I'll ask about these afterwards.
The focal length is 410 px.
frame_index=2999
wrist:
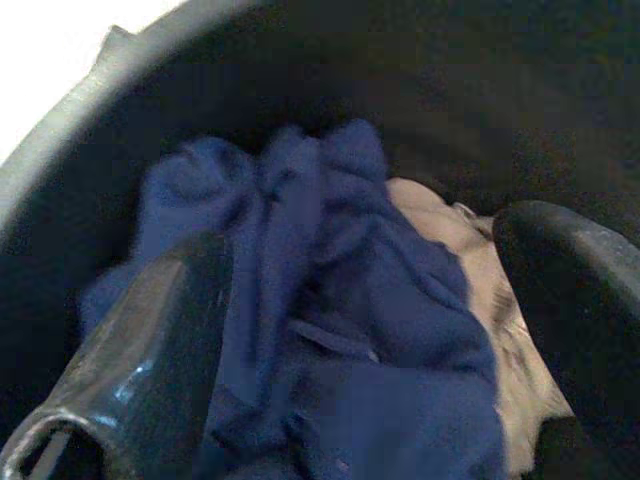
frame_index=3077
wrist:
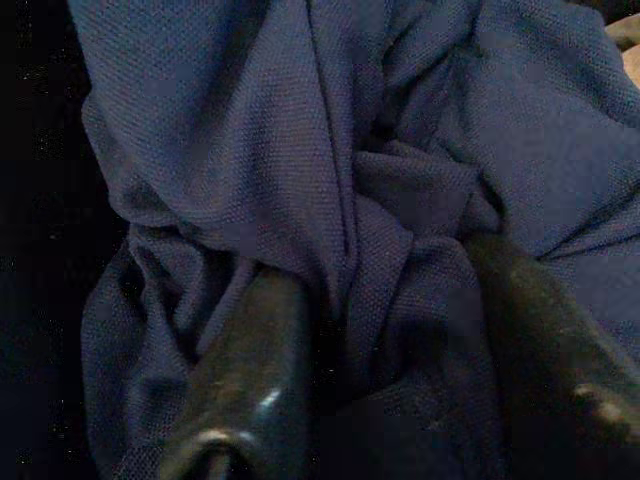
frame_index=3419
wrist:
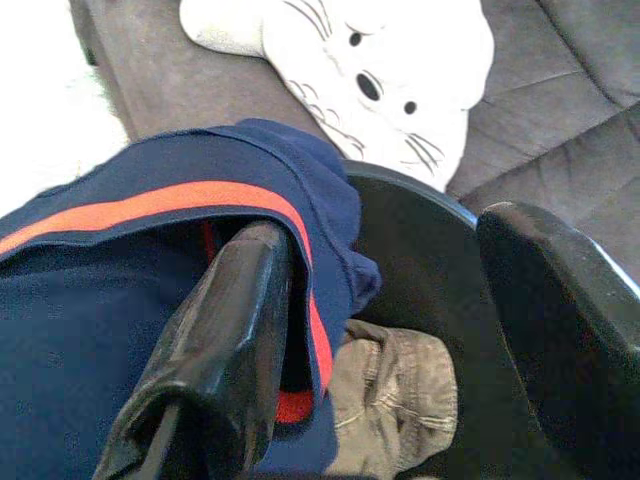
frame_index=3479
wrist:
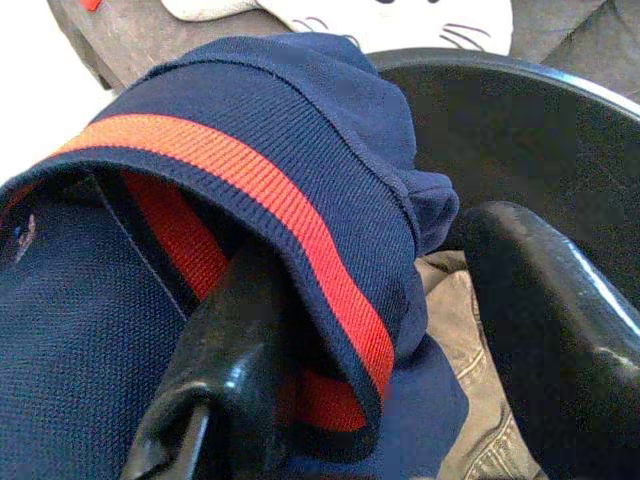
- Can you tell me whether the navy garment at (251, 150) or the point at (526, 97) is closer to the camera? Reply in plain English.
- It's the navy garment at (251, 150).
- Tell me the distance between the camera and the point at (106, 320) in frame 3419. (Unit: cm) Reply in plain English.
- Roughly 9.1cm from the viewpoint.
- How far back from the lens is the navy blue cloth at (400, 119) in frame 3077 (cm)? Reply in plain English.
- I'd estimate 10.7cm.
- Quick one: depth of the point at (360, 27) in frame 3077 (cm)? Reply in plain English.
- Roughly 6.9cm from the viewpoint.
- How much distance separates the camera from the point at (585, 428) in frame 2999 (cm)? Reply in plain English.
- It's 6.9cm away.
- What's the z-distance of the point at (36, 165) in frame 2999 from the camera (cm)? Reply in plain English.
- Looks like 9.5cm.
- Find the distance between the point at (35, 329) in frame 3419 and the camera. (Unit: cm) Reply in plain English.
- That's 8.5cm.
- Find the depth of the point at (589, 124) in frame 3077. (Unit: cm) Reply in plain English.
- 8.1cm from the camera.
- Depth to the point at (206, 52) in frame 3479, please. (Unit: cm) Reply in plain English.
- It's roughly 9.9cm from the lens.
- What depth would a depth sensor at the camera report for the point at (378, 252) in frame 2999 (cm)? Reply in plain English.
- 17.5cm from the camera.
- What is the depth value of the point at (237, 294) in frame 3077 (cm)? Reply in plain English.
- Around 7.8cm.
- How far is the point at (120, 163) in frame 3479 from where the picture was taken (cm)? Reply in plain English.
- Its depth is about 6.3cm.
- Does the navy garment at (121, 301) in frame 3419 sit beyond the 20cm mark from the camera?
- no
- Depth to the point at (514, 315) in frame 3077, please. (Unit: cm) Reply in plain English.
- Its depth is about 6.8cm.
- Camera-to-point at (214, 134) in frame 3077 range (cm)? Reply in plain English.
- 6.7cm or so.
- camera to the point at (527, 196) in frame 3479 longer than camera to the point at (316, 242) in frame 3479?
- yes
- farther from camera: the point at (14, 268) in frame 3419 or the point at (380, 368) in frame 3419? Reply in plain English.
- Farther: the point at (380, 368) in frame 3419
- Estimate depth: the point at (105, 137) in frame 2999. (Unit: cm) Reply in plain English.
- I'd say 10.8cm.
